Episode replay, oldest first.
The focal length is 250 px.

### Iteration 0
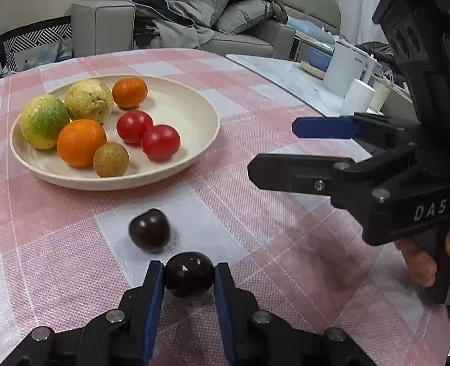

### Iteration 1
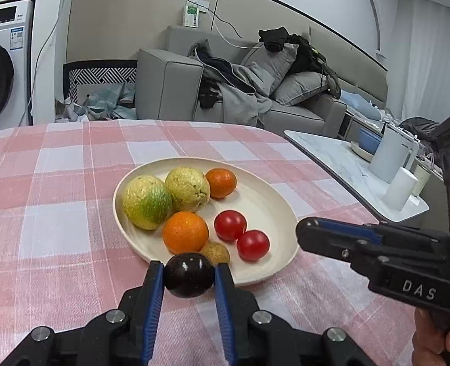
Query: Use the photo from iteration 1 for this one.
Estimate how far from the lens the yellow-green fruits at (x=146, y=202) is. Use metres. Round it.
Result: It's roughly 0.21 m from the lens.
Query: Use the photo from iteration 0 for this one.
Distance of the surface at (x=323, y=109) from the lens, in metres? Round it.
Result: Estimated at 0.70 m.
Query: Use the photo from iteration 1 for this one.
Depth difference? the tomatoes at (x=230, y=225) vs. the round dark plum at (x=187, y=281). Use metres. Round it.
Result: 0.12 m behind.
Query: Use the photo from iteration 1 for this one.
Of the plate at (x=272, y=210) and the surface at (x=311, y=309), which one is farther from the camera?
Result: The plate at (x=272, y=210), by depth.
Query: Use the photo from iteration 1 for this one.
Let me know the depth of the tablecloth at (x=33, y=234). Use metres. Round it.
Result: That's 0.18 m.
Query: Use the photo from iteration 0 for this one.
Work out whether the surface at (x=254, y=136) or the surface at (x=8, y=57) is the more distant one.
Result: The surface at (x=8, y=57), it's more distant.
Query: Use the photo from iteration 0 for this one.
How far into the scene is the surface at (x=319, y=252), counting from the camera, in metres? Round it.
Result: It's about 0.17 m away.
